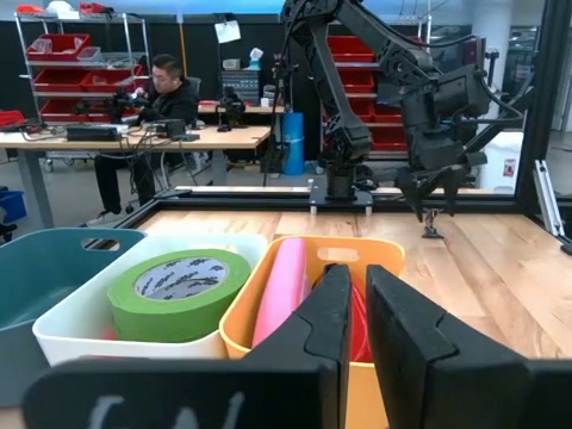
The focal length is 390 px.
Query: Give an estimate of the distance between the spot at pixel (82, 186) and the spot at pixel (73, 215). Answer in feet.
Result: 2.9 feet
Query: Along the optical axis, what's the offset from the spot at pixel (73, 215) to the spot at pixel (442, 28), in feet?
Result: 2.5 feet
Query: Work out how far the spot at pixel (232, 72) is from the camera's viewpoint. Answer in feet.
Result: 14.2 feet
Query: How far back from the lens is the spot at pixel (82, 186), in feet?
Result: 12.8 feet
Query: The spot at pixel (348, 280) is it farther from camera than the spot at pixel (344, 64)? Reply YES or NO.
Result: NO
